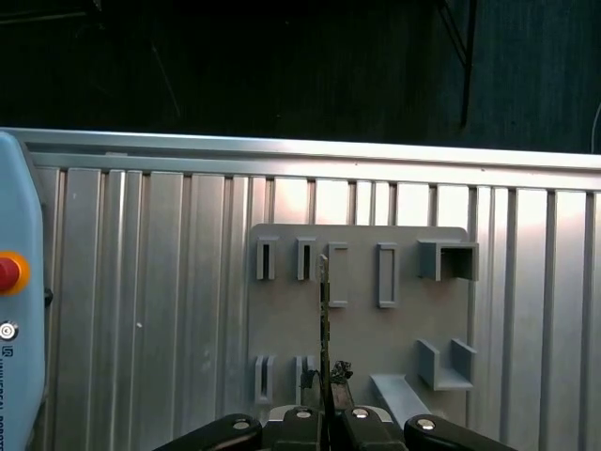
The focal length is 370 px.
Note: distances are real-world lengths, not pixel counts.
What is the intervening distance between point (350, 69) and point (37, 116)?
982mm

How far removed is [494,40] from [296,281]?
1.25m

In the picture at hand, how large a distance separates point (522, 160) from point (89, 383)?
471 millimetres

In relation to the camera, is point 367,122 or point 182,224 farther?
point 367,122

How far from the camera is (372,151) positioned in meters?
0.36

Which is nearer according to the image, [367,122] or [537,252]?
[537,252]

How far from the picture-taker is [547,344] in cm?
36.2

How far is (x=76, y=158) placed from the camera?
352 millimetres

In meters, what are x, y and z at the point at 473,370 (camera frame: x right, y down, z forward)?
(0.150, 0.120, 0.317)

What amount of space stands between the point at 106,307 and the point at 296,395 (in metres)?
0.20

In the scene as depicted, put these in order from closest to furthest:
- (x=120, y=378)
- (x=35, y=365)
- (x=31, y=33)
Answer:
(x=35, y=365), (x=120, y=378), (x=31, y=33)

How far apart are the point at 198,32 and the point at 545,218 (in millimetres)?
1141

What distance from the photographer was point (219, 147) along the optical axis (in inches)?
13.96

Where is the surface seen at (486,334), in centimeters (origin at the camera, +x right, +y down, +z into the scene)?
(18.3, 10.2, 36.0)

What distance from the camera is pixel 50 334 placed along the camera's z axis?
0.35 metres

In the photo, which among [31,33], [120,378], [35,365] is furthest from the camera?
[31,33]

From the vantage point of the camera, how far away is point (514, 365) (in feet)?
1.18

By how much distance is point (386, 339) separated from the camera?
351 mm

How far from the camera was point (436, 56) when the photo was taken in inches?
46.48

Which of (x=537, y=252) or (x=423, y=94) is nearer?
(x=537, y=252)

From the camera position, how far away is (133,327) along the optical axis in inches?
13.83

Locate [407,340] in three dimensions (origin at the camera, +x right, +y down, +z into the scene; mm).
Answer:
(102, 104, 352)

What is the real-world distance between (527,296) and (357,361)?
179 mm
